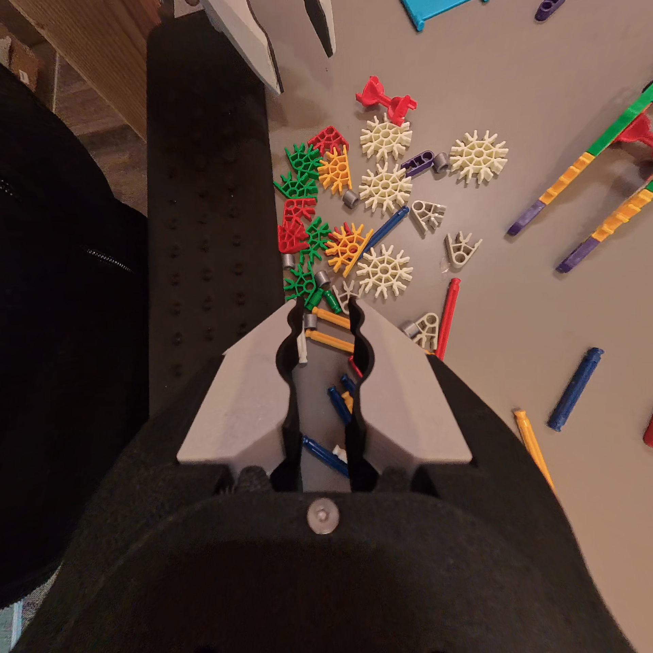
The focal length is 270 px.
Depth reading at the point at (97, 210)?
17.1cm
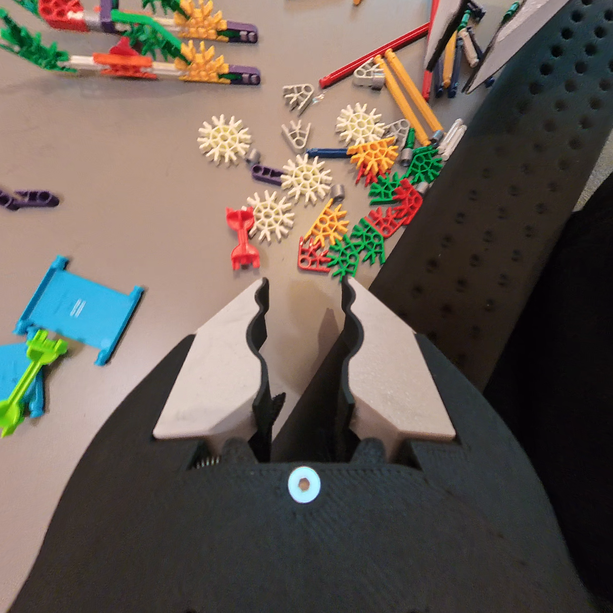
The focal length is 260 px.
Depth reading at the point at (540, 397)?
17.4cm
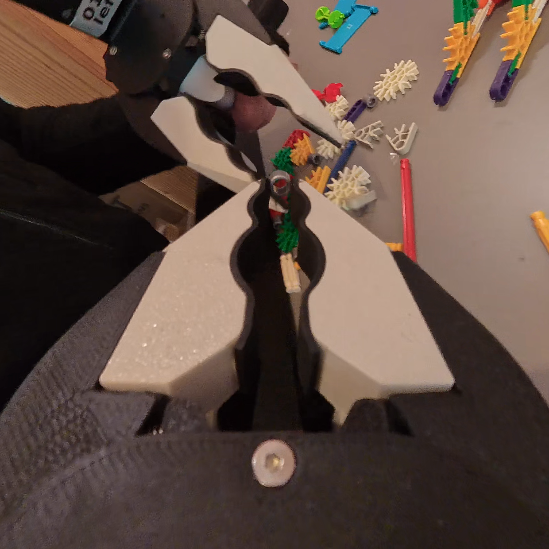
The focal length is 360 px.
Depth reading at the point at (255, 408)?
22.1cm
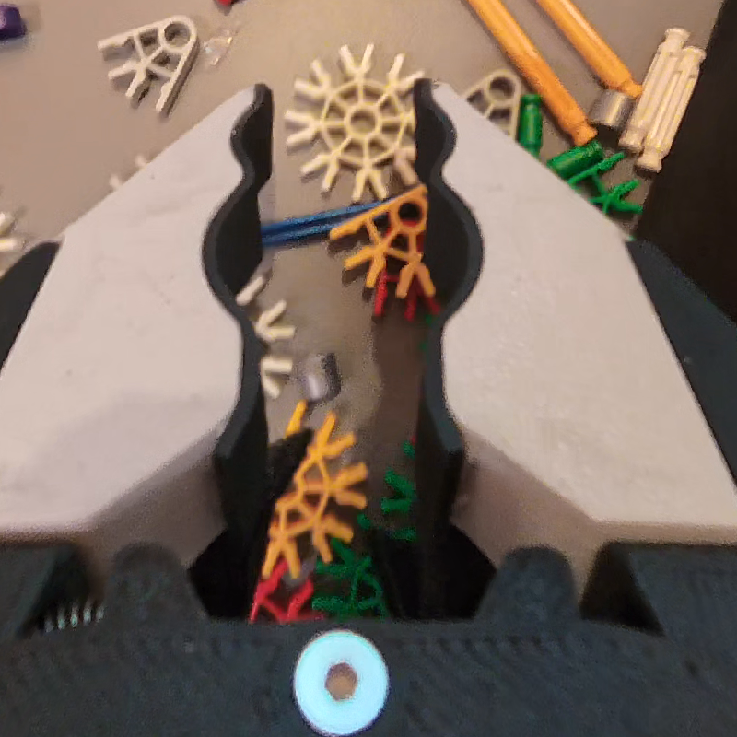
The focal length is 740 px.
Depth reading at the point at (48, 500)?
6.9cm
